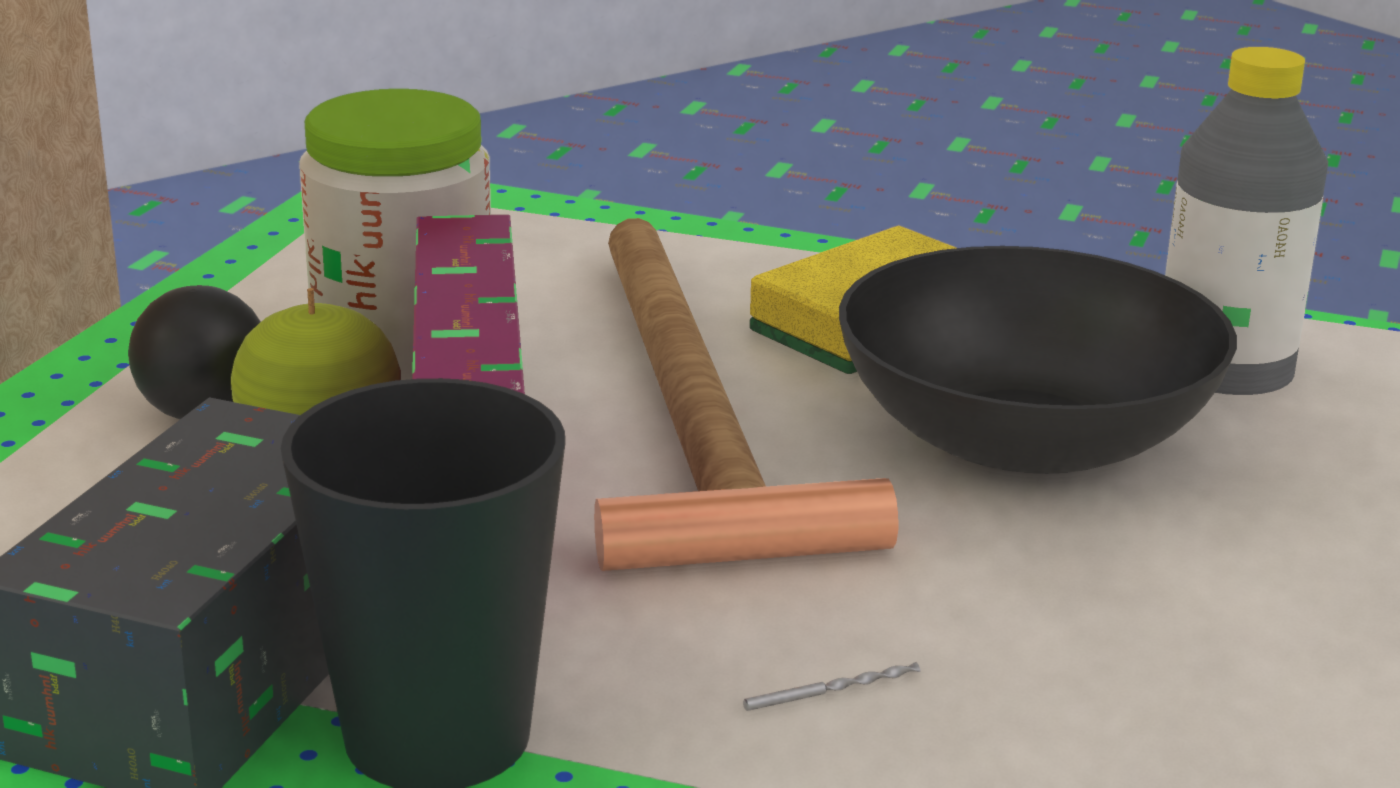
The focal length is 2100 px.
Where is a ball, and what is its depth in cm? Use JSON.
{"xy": [188, 347], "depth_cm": 84.0}
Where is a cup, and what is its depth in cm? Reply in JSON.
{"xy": [429, 572], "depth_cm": 60.6}
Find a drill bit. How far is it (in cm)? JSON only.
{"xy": [823, 687], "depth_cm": 70.2}
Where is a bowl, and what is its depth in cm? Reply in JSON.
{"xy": [1035, 354], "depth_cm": 92.1}
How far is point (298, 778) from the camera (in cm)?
65.8
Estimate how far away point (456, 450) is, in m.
0.67
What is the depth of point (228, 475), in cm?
69.5
